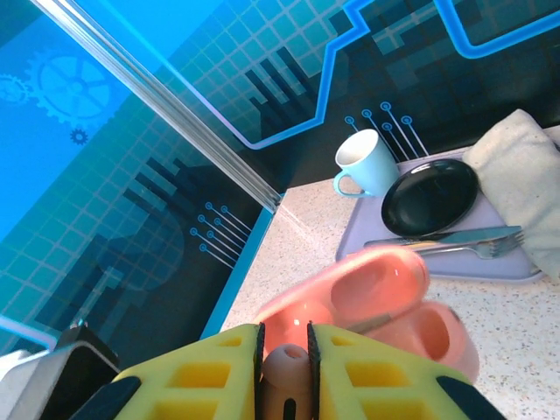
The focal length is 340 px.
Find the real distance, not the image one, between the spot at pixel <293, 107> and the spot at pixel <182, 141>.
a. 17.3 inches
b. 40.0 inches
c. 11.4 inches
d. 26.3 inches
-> c. 11.4 inches
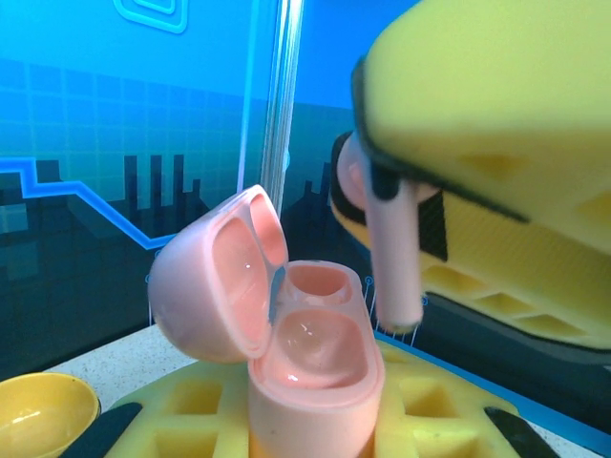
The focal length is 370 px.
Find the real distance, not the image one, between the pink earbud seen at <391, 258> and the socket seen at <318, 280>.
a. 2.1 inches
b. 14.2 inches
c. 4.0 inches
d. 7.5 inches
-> a. 2.1 inches
